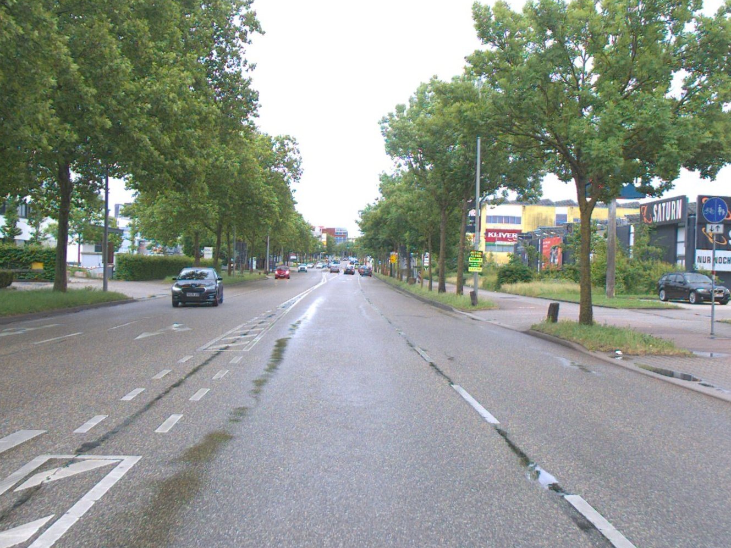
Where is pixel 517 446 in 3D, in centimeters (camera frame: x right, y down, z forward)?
(136, 146, 795)

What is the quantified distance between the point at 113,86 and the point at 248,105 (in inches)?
395

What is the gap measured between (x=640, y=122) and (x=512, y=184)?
25.5 metres

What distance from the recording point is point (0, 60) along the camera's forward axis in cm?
1827

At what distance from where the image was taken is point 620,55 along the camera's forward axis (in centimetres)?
1853

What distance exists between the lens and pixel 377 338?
63.3ft

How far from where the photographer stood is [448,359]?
15389 mm

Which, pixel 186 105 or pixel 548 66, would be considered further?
pixel 186 105

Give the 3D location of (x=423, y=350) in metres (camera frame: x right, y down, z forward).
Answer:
(1.10, 1.38, 16.78)

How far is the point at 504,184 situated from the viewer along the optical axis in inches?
1659

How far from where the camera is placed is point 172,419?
347 inches

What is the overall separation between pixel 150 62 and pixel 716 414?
826 inches

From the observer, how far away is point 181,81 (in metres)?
26.2

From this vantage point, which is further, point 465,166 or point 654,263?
point 654,263

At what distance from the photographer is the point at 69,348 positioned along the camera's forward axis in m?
16.3

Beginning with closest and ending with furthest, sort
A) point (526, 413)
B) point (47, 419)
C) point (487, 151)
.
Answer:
point (47, 419) < point (526, 413) < point (487, 151)

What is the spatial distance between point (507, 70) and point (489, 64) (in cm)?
44

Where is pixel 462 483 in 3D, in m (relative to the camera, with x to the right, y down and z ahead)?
(0.70, 1.45, 6.46)

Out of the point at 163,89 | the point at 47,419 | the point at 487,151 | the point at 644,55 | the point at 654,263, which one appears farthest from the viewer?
the point at 654,263

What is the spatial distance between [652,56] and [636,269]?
118 ft

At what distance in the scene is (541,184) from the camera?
43948mm

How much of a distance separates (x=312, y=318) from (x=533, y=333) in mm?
6919

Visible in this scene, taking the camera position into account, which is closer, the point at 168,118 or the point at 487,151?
the point at 168,118
